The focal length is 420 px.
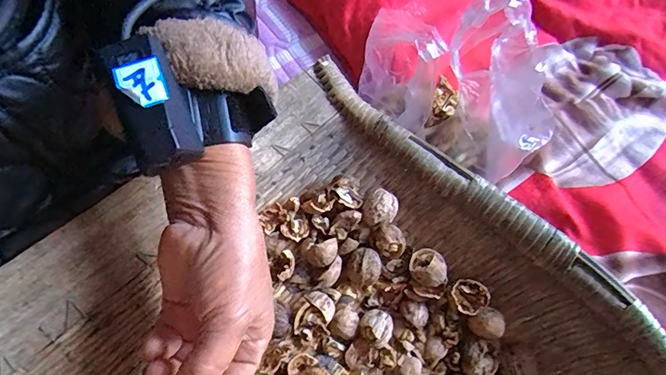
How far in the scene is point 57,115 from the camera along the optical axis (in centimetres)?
27.4

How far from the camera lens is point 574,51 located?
0.539 m

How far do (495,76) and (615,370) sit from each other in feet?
0.895

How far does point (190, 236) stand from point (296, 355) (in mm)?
159

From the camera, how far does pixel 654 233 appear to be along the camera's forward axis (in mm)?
436

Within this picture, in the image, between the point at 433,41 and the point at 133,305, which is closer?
the point at 133,305

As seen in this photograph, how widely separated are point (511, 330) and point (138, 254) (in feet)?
1.109

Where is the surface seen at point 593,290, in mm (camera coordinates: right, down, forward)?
(214, 85, 348)

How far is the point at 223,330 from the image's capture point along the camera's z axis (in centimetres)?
22.3

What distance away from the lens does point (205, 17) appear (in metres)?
0.254

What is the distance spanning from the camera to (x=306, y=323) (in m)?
0.348

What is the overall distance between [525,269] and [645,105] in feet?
1.003

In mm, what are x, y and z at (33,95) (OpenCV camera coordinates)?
(-178, -55, 252)

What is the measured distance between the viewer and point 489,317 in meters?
0.376

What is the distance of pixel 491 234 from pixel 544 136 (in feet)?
0.401

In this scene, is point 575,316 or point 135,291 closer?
point 135,291

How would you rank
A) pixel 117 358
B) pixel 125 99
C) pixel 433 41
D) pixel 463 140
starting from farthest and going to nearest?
pixel 463 140, pixel 433 41, pixel 117 358, pixel 125 99

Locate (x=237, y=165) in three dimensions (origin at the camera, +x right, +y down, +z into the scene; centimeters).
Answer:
(-5.8, -1.4, 25.5)

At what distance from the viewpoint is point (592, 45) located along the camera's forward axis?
534 millimetres

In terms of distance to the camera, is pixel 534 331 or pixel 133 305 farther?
pixel 534 331

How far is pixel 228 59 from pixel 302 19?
0.343 meters

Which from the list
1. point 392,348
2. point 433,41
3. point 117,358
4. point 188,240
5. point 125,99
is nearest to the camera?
point 125,99

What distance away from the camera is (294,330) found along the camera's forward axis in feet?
1.121
